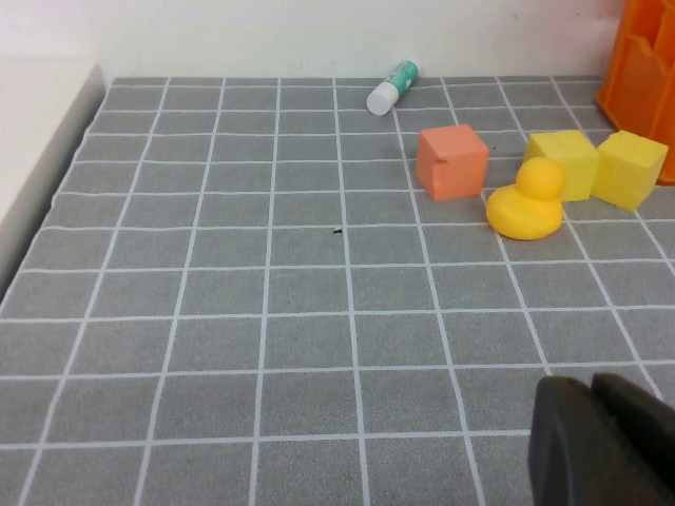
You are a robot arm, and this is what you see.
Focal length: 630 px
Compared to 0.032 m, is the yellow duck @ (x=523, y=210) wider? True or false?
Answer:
True
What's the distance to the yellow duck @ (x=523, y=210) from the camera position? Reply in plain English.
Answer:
The yellow duck @ (x=523, y=210) sits 40.1 cm from the camera.
